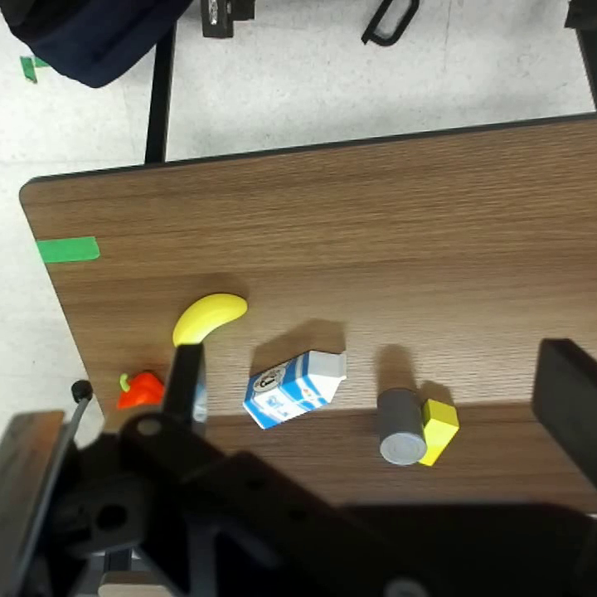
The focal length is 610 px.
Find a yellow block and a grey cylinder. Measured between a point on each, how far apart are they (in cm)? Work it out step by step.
Yellow block: at (439, 413), depth: about 60.1 cm
Grey cylinder: at (401, 442), depth: about 56.6 cm
Difference in the image plane: about 4.9 cm
Depth difference = 60.1 - 56.6 = 3.5 cm
Total distance = sqrt(difference in the image plane^2 + depth difference^2) = sqrt(4.9^2 + 3.5^2) = 6.0 cm
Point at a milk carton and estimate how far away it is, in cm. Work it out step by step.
Pixel: (294, 388)
Edges: (246, 409), (345, 365)
Apparent size = sqrt((345 - 246)^2 + (409 - 365)^2) = 108 px
Actual size: about 10.8 cm
Depth = focal length * actual size / apparent size = 610 * 10.8 / 108 = 61.0 cm
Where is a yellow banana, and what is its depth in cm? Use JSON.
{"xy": [217, 308], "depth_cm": 56.5}
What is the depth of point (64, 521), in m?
0.11
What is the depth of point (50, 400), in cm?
183.0
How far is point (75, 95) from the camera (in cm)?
129.0
